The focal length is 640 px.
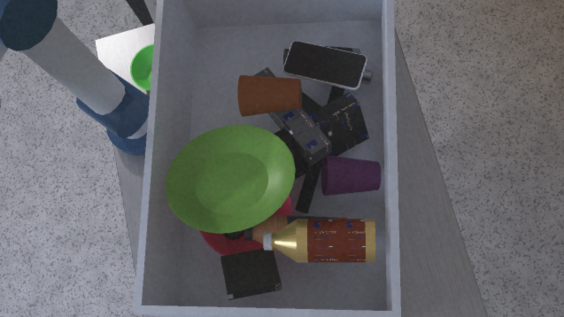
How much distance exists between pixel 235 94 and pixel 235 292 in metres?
0.417

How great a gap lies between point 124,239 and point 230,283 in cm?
110.0

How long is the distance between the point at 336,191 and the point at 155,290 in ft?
1.131

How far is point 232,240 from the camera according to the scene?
117.9cm

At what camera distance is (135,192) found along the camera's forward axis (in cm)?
125.6

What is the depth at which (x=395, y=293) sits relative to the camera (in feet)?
3.055

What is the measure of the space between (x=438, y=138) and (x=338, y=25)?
86.2 cm

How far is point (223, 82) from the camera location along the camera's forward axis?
1294mm

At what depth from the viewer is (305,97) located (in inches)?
49.43

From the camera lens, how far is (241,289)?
1.060m

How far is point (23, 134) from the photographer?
2227 mm

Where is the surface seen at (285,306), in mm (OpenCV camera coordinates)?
(7, 268, 1157)

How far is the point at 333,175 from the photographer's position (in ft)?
3.553

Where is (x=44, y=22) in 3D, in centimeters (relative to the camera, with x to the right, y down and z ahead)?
(-30.2, -17.3, 81.7)

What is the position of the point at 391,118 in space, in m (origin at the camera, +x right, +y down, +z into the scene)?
(0.169, -0.062, 1.005)

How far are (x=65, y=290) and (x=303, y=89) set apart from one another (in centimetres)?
121.9

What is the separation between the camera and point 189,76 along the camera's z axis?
4.169 feet
